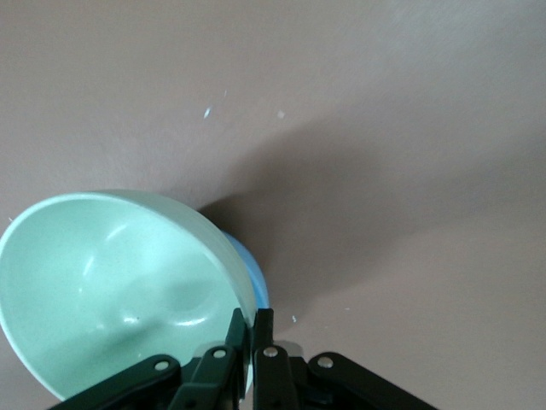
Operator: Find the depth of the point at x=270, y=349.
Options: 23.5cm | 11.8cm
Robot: 11.8cm
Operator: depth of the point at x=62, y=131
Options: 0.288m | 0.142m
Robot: 0.288m
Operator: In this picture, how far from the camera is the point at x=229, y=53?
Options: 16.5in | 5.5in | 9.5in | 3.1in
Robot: 9.5in
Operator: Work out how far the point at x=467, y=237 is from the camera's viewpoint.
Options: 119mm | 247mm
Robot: 247mm
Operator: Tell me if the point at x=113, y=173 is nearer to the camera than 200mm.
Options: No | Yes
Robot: No
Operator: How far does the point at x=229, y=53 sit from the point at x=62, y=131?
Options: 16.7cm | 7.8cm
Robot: 16.7cm
